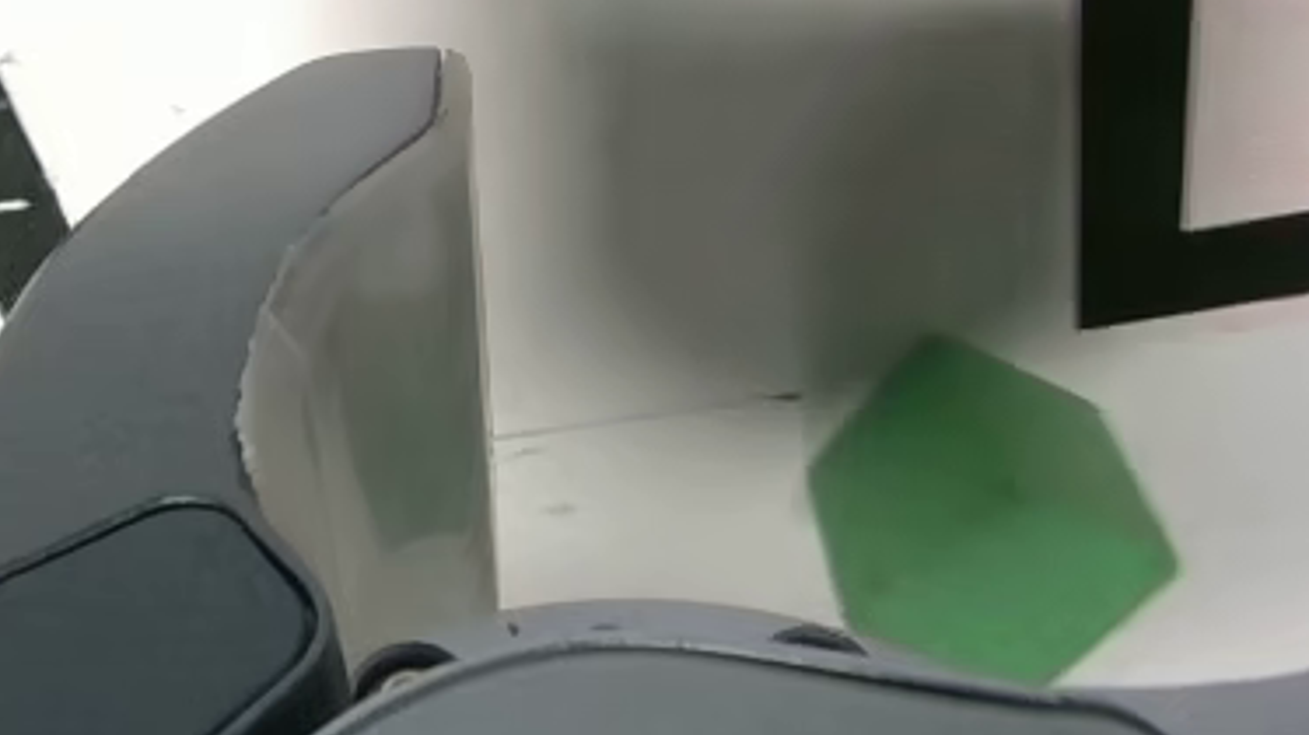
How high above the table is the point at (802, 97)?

Its height is 0.0 inches.

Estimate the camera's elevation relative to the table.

It's 7.8 inches up.

